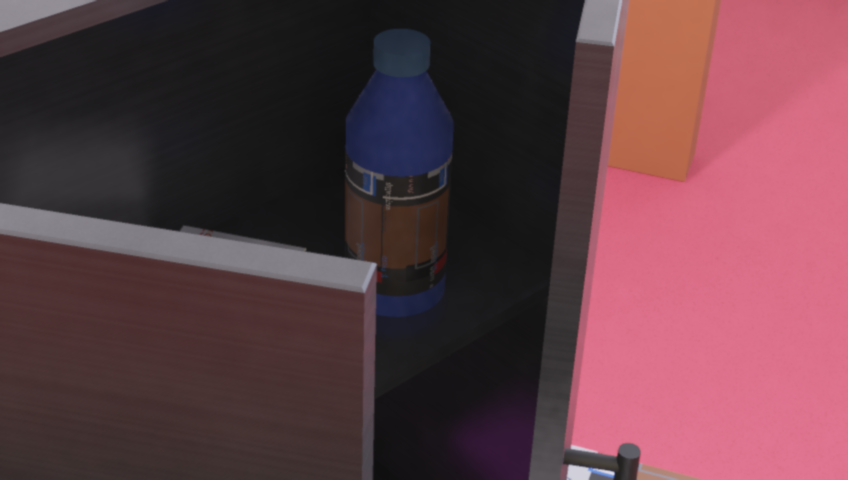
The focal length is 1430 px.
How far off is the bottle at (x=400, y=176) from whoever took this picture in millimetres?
Estimated at 773mm.

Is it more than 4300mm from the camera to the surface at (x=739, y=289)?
no

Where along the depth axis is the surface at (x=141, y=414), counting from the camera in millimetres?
446mm.

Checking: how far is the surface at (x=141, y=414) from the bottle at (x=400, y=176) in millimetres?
About 348mm.

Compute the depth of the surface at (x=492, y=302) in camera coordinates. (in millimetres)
Roughly 844mm from the viewpoint.

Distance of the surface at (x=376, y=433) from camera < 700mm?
no

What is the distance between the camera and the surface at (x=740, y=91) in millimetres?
The depth is 2872mm.

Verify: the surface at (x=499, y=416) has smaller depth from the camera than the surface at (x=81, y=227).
no

